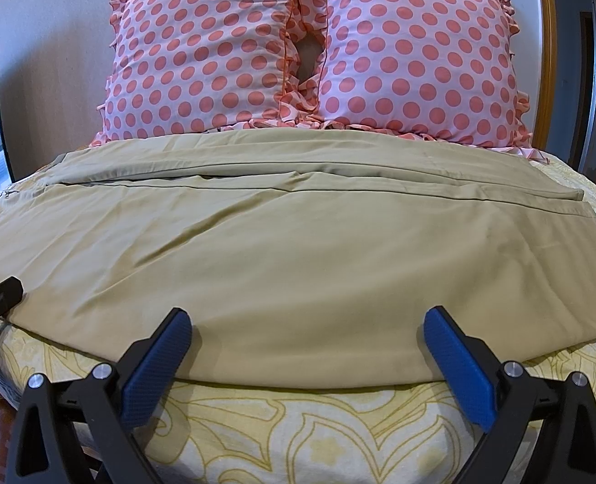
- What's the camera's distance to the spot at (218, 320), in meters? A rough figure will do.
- 0.11 meters.
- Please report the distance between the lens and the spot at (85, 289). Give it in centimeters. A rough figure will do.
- 12 centimeters.
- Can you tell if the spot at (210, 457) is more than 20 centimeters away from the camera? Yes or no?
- No.
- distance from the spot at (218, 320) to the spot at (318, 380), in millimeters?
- 49 millimeters.
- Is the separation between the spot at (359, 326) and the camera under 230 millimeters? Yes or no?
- Yes.
